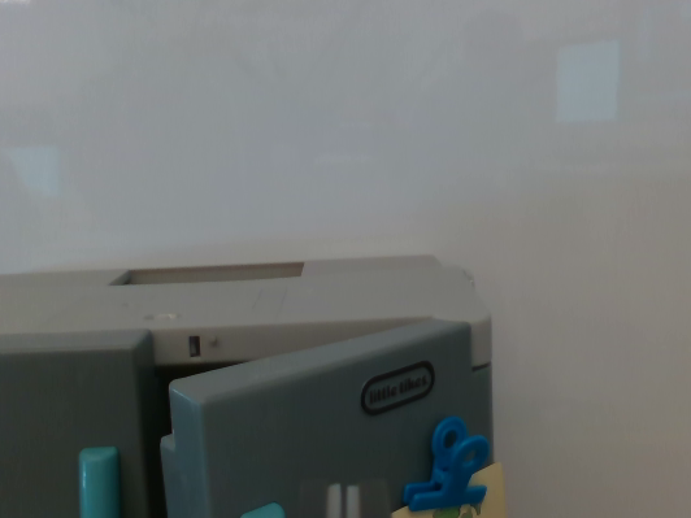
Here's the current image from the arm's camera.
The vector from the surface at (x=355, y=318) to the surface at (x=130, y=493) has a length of 12.5 centimetres.
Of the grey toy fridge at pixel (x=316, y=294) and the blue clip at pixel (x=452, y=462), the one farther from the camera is the grey toy fridge.
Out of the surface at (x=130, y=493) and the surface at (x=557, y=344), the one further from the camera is the surface at (x=557, y=344).
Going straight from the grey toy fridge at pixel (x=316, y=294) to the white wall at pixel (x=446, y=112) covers 15.6 centimetres.
